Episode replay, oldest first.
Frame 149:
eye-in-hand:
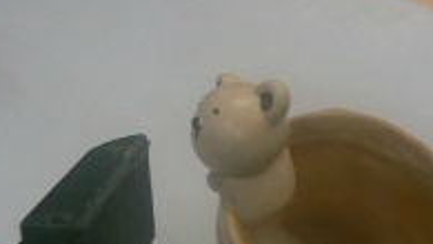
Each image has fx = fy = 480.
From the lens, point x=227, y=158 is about 11.9 cm away.
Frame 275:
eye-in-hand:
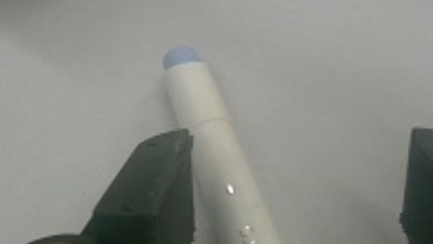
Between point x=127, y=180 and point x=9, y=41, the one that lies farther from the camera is point x=9, y=41.
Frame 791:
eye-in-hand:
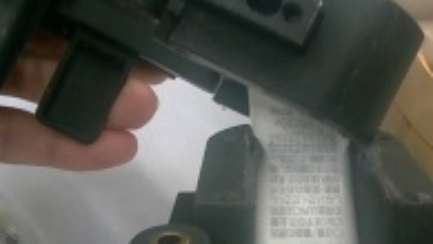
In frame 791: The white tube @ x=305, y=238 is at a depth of 8.0 cm.
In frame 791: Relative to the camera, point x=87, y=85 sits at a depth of 14.3 cm.
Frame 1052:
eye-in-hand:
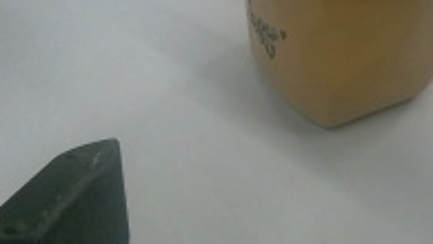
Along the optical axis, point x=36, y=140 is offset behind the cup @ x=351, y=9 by 5.8 cm.
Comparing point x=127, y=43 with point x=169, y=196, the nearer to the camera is point x=169, y=196.
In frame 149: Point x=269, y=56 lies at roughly 30.1 cm from the camera.
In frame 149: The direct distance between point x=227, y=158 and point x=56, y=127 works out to 17.6 cm.
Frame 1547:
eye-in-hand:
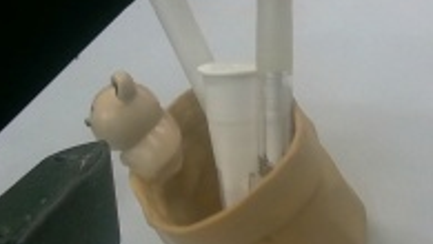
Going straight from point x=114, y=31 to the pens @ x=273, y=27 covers 39.3 cm.
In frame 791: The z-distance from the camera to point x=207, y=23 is 7.9 cm.
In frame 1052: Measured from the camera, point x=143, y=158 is 18.8 cm away.
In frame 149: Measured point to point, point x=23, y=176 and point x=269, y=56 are 15.5 cm apart.
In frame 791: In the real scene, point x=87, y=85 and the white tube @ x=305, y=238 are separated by 8.6 cm, point to point.
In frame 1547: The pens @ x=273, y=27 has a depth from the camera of 15.2 cm.
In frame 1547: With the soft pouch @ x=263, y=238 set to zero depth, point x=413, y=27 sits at 13.0 cm.
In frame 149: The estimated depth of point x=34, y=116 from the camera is 27.9 cm.
